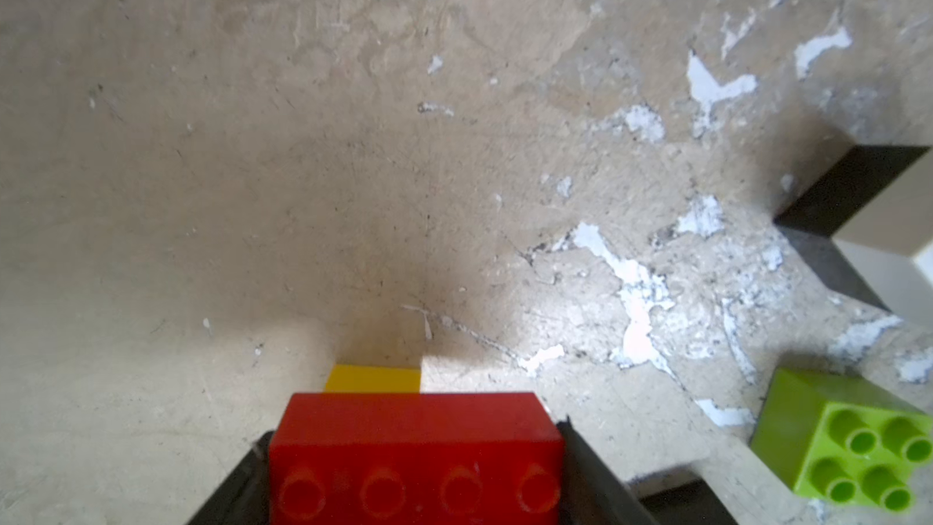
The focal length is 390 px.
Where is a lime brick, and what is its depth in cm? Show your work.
Position in the image: (843, 440)
Edge pixels: (824, 499), (866, 380)
Size in pixels = √((866 − 824)² + (499 − 380)²) = 126 px
Real size ≈ 4.0 cm
Depth = focal length × real size ÷ size in pixels = 390 × 4.0 ÷ 126 = 12.4 cm
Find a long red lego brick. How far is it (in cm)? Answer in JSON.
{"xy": [414, 484], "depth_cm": 7.9}
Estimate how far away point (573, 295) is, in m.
0.131
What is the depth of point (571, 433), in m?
0.090
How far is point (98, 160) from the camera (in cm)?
12.9
